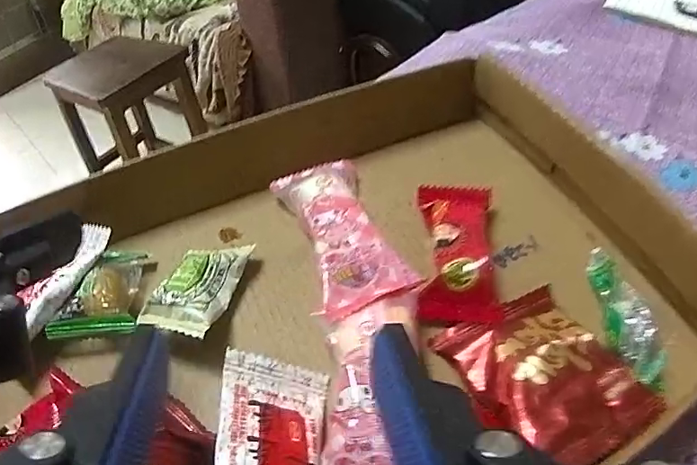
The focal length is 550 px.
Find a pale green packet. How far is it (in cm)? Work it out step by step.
Location: (196, 290)
Opposite edges: (175, 268), (227, 310)
Size in the image = sqrt((227 - 175)^2 + (310 - 268)^2) = 67 px
Actual size ≈ 2.7 cm
Depth = focal length * actual size / size in the image = 550 * 2.7 / 67 = 22.2 cm
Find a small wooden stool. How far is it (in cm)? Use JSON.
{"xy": [120, 90], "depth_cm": 119.3}
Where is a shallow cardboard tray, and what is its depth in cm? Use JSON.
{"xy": [507, 90], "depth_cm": 26.2}
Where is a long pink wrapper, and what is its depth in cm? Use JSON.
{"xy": [354, 307], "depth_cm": 19.4}
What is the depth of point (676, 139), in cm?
25.1
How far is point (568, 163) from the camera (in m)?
0.231
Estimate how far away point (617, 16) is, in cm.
37.6
